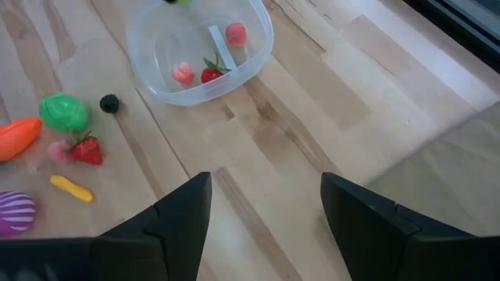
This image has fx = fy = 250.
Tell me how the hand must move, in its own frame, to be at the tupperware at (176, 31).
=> left: 119 mm, up: 76 mm, forward: 311 mm
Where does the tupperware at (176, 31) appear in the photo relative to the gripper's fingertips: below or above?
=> above
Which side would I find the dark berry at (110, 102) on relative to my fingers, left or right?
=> left
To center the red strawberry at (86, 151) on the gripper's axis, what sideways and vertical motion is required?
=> left: 206 mm, down: 62 mm
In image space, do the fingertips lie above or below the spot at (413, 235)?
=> above
